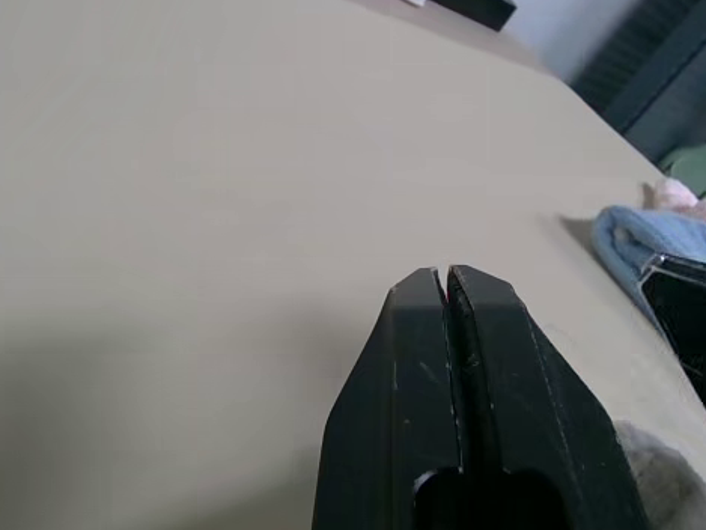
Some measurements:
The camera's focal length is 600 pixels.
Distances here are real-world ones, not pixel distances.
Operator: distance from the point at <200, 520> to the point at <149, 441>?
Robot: about 0.020 m
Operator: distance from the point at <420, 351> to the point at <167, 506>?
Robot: about 0.079 m
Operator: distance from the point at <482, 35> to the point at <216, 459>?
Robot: about 0.662 m
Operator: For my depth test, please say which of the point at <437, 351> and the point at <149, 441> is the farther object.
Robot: the point at <149, 441>
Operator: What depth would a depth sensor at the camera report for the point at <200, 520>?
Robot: about 0.123 m
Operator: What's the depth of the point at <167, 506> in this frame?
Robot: about 0.122 m
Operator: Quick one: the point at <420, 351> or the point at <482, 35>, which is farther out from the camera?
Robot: the point at <482, 35>
